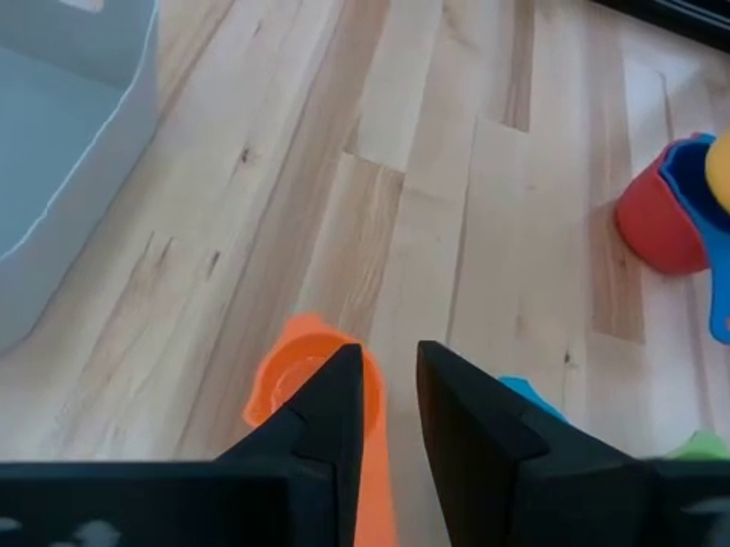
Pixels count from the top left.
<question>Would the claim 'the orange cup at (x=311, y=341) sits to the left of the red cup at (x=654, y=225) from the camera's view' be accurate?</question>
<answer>yes</answer>
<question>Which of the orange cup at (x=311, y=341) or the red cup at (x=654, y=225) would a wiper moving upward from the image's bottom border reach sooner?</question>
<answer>the orange cup</answer>
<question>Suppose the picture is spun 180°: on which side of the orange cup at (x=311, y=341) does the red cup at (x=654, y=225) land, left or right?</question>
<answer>left</answer>
